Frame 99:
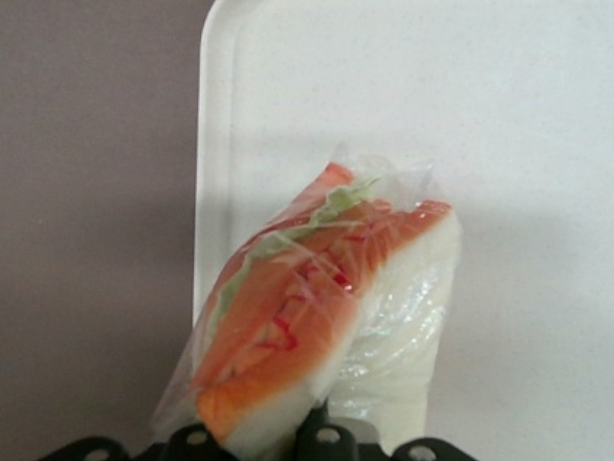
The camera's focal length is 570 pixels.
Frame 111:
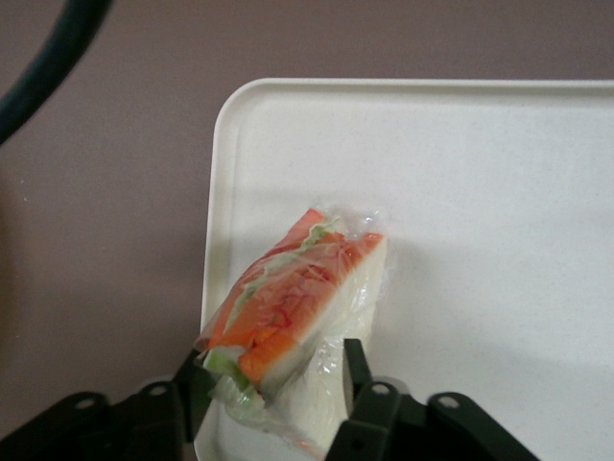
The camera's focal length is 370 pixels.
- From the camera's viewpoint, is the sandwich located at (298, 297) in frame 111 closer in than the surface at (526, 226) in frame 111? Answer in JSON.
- {"result": true}
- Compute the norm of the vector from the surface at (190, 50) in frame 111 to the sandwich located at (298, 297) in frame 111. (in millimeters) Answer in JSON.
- {"result_mm": 190}
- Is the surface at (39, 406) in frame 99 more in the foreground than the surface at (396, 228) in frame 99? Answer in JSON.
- {"result": false}
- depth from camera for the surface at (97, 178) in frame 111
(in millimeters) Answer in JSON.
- {"result_mm": 274}
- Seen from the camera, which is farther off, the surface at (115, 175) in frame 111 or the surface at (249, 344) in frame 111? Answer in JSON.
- {"result": "surface at (115, 175) in frame 111"}
